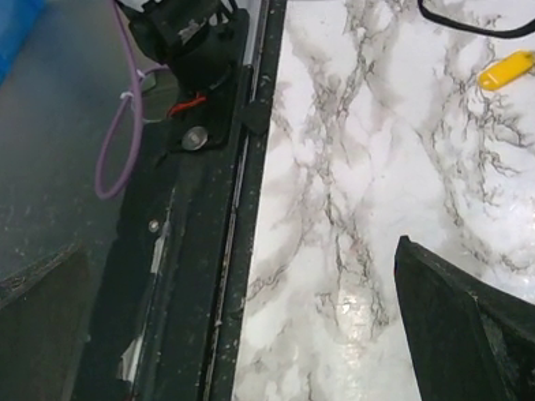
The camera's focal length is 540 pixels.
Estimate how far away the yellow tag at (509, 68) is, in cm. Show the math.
True size ≈ 5.0 cm
Edges: (480, 85), (534, 55)
Size in pixels = sqrt((534 - 480)^2 + (85 - 55)^2) = 62 px
Depth = focal length * true size / size in pixels = 540 * 5.0 / 62 = 43.5 cm
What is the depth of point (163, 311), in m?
0.470
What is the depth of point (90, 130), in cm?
64.1
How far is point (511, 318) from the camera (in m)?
0.091
